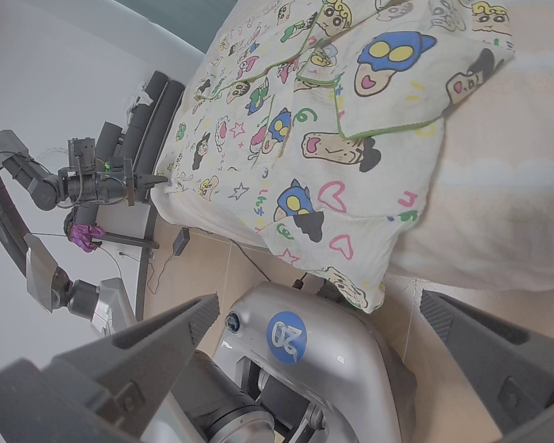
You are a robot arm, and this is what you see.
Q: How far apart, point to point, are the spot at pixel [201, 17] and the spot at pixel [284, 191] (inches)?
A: approx. 91.5 in
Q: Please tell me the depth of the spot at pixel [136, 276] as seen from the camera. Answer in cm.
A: approx. 203.9 cm
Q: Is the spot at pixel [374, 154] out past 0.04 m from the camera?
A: yes
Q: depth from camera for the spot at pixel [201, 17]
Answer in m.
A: approx. 1.428 m
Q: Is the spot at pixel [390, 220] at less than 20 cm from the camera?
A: yes
